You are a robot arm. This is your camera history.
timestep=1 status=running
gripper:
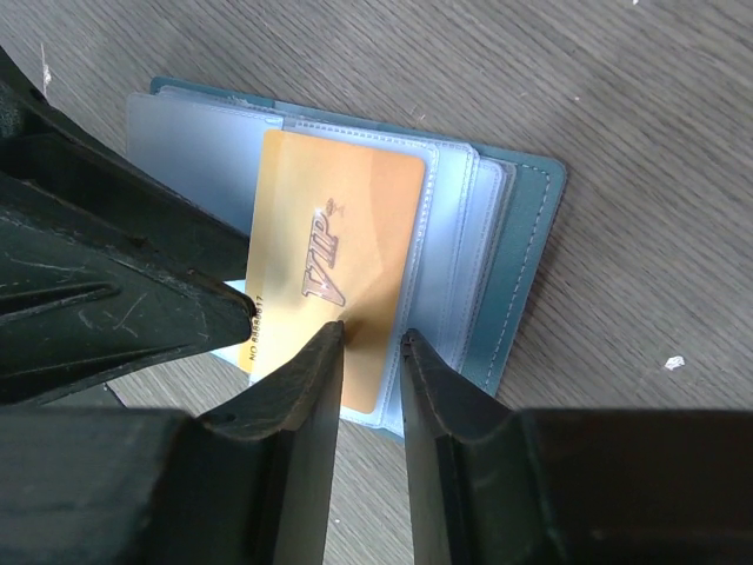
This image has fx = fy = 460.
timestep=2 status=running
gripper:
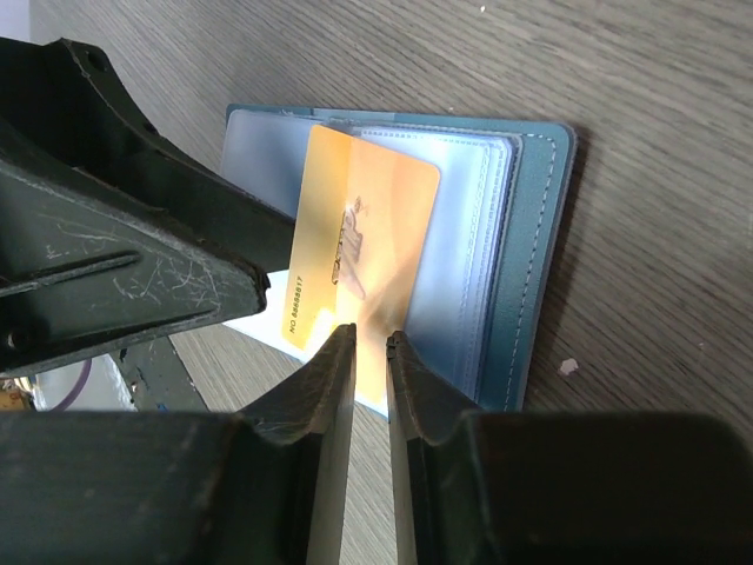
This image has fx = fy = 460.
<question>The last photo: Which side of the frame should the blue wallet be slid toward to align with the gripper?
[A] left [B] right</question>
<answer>[A]</answer>
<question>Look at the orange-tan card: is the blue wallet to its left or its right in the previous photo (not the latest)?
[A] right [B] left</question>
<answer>[A]</answer>
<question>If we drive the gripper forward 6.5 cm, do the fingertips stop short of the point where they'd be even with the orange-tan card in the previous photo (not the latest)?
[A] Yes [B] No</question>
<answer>[B]</answer>
